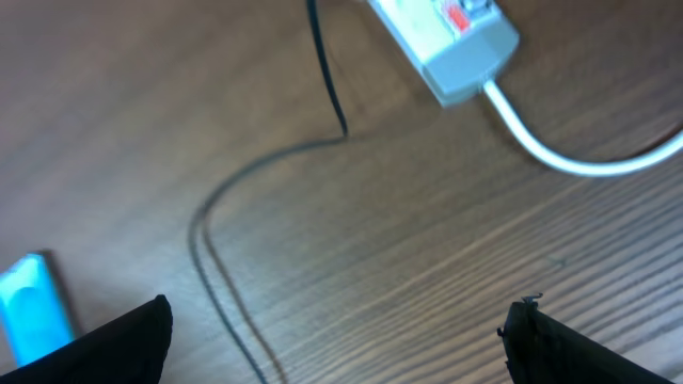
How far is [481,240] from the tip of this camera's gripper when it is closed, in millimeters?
182

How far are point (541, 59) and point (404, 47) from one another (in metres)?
0.10

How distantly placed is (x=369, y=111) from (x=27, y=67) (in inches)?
15.01

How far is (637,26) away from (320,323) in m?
0.31

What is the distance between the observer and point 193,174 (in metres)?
0.31

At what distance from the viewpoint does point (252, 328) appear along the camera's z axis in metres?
0.28

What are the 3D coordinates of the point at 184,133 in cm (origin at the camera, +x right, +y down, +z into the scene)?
(-14.0, -5.2, 31.4)

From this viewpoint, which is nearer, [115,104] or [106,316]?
[106,316]

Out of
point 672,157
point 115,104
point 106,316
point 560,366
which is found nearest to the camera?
point 560,366

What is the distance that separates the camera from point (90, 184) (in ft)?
1.09

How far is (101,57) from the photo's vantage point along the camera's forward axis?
0.35m

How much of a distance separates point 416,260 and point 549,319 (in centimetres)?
17.6

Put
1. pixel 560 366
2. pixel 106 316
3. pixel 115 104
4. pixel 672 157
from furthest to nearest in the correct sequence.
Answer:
pixel 115 104 → pixel 106 316 → pixel 672 157 → pixel 560 366

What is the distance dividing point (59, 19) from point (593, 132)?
51.3cm

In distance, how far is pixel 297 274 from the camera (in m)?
0.27

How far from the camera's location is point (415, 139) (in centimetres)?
26.4

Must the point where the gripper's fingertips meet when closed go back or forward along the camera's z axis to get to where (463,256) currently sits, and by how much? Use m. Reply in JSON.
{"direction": "forward", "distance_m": 0.152}

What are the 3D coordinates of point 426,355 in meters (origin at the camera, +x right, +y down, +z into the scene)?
(0.063, 0.118, 0.246)

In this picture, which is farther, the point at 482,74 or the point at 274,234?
the point at 274,234

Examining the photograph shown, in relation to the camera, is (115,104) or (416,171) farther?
(115,104)

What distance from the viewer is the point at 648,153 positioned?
22.6 cm

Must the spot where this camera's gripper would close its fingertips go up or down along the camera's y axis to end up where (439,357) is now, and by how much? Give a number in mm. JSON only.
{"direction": "down", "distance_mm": 83}

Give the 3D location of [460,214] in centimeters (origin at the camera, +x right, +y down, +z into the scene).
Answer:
(8.8, 1.7, 25.0)

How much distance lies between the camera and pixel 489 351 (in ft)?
0.78

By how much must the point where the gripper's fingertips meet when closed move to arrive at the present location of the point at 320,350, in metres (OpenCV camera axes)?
(-0.013, 0.087, 0.169)

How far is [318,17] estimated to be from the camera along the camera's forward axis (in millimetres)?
294

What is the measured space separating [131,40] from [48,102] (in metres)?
0.12
